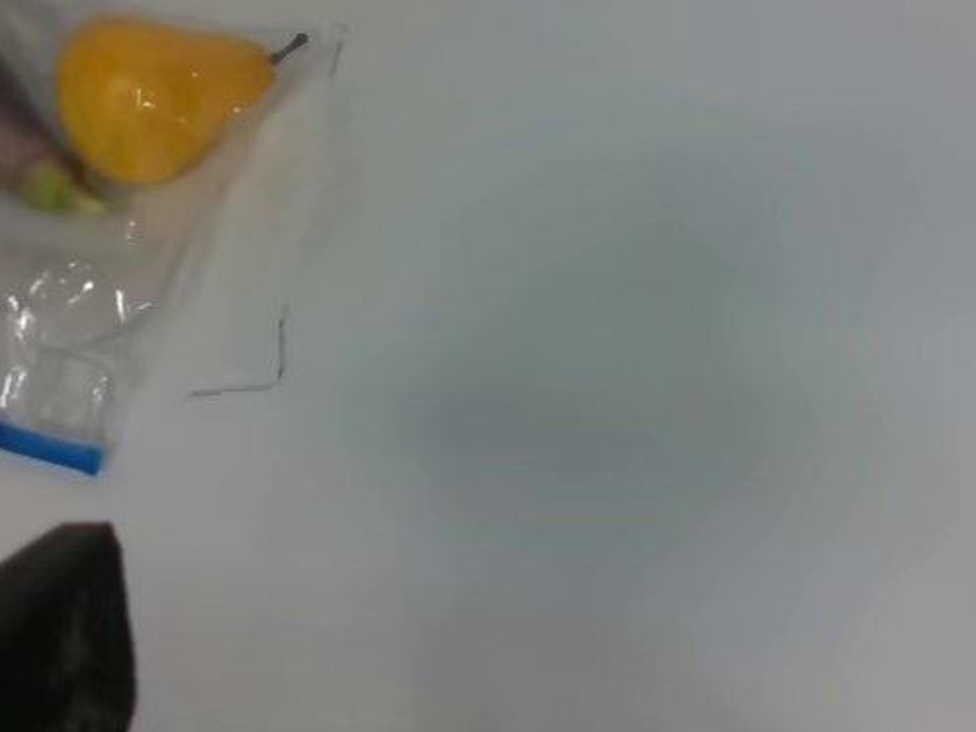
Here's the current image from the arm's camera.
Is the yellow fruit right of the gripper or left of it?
left
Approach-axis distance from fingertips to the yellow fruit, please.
39.8 centimeters
